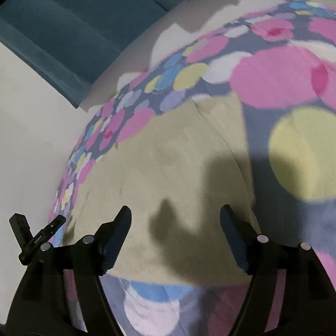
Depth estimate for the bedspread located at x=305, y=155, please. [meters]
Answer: 0.102 m
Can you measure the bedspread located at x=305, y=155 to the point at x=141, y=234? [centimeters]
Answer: 19.9 cm
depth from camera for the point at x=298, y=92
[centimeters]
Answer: 12.6 cm
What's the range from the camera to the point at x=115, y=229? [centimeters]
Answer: 8.9 cm
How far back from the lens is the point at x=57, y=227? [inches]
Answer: 11.4 in
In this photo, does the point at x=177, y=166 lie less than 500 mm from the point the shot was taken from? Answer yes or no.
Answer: yes
